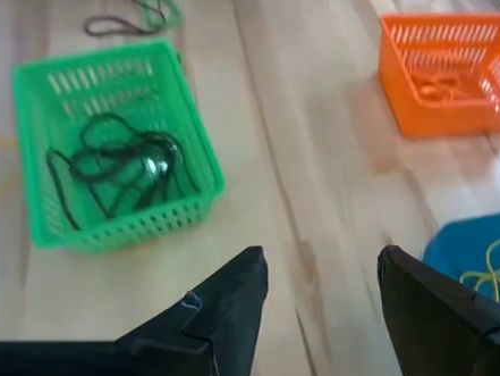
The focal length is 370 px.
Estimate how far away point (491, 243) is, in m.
0.280
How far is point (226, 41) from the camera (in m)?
0.382
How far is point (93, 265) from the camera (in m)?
0.257
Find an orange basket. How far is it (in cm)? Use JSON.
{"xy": [472, 77], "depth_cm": 39.3}
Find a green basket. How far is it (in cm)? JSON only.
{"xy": [125, 81], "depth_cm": 30.4}
